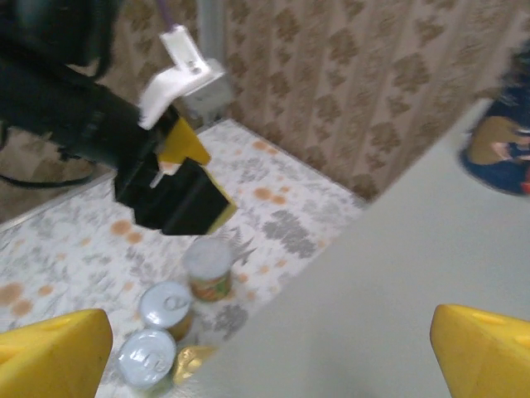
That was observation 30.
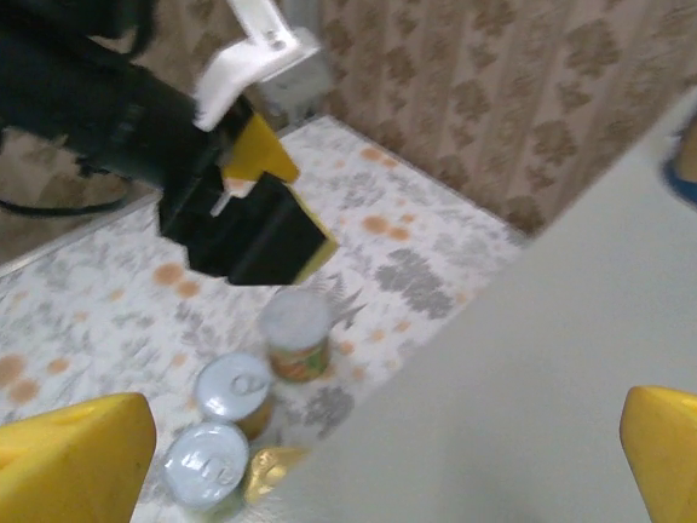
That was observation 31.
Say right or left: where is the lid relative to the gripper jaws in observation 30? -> left
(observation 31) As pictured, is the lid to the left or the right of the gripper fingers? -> left
